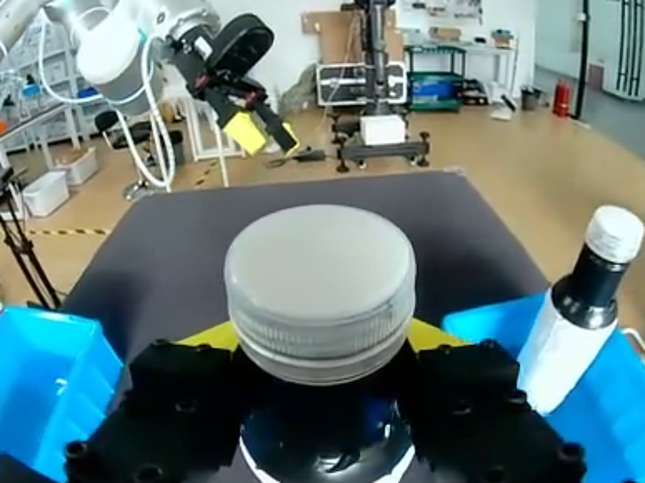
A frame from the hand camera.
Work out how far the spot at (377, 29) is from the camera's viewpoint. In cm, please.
Around 204.0 cm.
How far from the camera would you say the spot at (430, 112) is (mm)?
Around 3573 mm.
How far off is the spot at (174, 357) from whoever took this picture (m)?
Somewhere near 0.082 m.
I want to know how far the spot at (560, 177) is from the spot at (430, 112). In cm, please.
Around 179.3 cm, point to point.
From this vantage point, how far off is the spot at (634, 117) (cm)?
Somewhere near 235.3 cm.
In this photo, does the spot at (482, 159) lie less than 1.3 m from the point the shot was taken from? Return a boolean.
false
